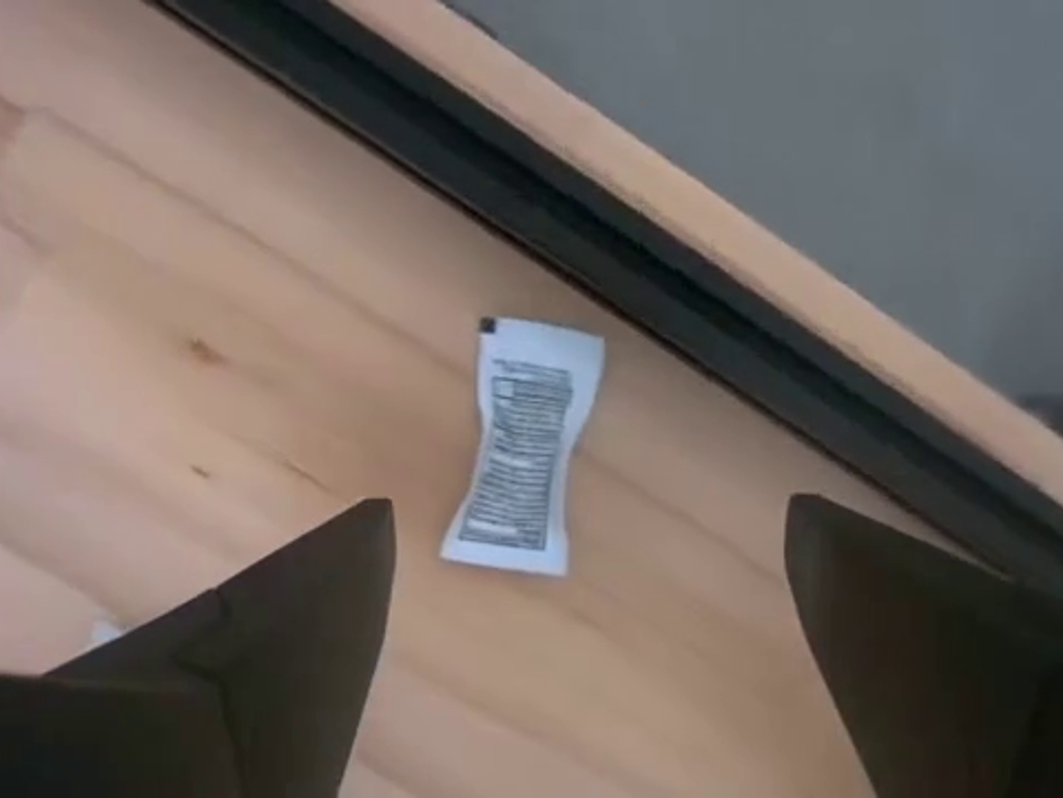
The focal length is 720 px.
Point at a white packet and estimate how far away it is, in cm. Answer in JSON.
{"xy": [541, 357], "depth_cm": 18.0}
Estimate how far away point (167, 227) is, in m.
0.175
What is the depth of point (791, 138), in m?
0.833
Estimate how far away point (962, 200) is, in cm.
86.2
